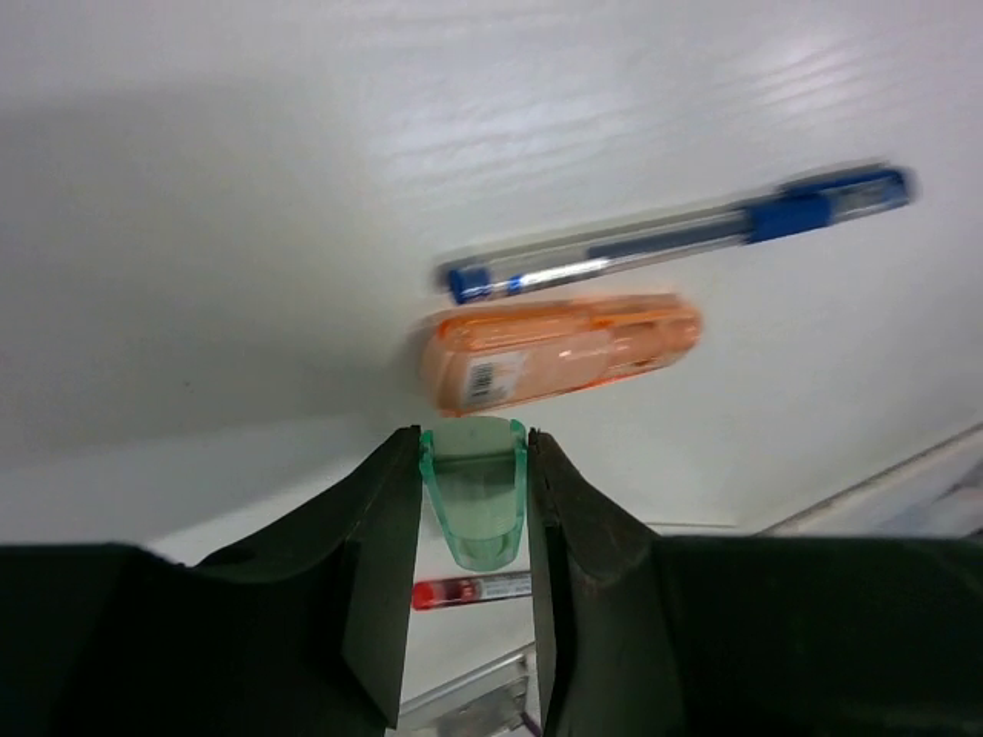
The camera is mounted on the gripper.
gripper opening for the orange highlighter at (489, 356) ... 0.025 metres
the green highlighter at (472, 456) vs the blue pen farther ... The blue pen
